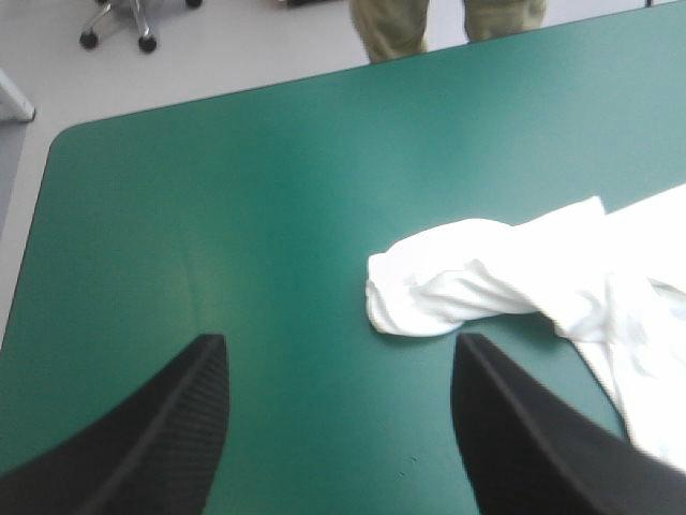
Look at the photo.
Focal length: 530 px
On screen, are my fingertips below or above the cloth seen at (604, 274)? In the picture, the fingertips are below the cloth seen at (604, 274).
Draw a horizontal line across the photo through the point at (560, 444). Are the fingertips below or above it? The fingertips appear above the point at (560, 444) in the photo.
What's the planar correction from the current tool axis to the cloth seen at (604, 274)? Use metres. The alignment correction needed for the cloth seen at (604, 274) in the end effector's frame is 0.213 metres to the right and 0.112 metres down.
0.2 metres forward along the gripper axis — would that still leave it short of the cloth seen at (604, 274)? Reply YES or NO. YES
